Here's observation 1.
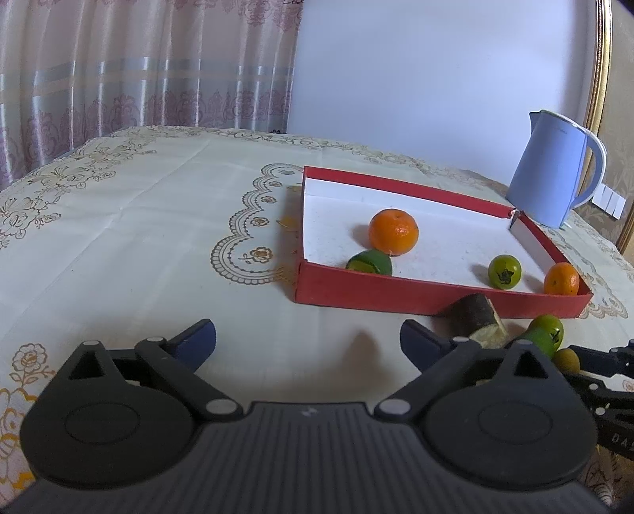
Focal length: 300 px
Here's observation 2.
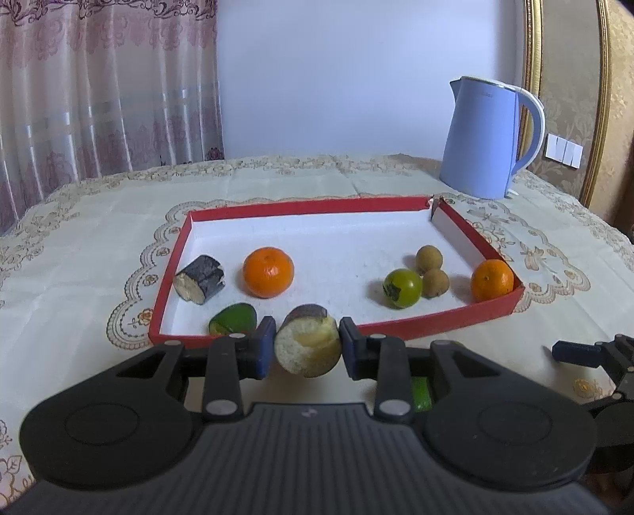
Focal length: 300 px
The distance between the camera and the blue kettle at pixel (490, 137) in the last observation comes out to 43.8 centimeters.
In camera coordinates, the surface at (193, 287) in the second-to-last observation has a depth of 18.8 centimeters.
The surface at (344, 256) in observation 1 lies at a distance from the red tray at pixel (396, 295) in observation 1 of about 7.1 centimeters.
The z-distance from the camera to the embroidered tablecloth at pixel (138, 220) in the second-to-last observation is 24.3 centimeters.
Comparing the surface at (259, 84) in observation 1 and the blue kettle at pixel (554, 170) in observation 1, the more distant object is the surface at (259, 84) in observation 1.
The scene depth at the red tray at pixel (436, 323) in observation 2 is 20.4 centimeters.
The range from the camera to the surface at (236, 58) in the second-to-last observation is 89.8 centimeters.
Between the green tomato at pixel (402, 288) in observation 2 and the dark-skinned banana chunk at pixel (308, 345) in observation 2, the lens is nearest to the dark-skinned banana chunk.
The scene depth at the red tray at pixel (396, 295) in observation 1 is 18.2 centimeters.
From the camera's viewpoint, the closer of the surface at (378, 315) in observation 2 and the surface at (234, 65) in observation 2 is the surface at (378, 315) in observation 2.
